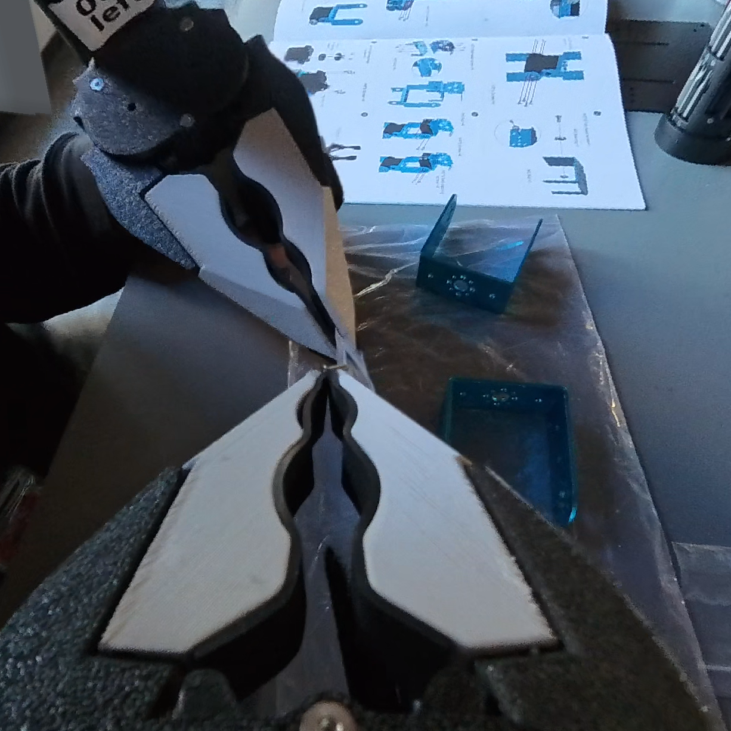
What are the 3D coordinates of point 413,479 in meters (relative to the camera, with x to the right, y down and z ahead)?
(0.009, 0.022, 0.090)

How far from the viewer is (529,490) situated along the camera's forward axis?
0.761 ft

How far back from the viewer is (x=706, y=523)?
223mm

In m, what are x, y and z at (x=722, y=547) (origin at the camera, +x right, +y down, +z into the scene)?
(0.158, 0.082, 0.216)

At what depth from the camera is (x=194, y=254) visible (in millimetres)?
186

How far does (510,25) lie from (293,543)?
1.692 feet

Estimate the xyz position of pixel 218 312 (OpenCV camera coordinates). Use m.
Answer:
(-0.092, -0.031, 0.298)

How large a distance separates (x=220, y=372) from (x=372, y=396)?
0.579 ft

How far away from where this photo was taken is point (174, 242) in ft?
0.618

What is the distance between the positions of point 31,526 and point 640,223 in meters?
0.397

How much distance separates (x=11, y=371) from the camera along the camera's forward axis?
1.115 ft

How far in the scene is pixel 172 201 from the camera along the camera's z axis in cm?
19.3

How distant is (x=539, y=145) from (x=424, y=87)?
0.109 m

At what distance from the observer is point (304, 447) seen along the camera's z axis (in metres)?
0.100

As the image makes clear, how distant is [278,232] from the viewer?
18.9cm

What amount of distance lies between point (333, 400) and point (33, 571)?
0.193 metres

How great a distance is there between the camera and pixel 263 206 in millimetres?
202
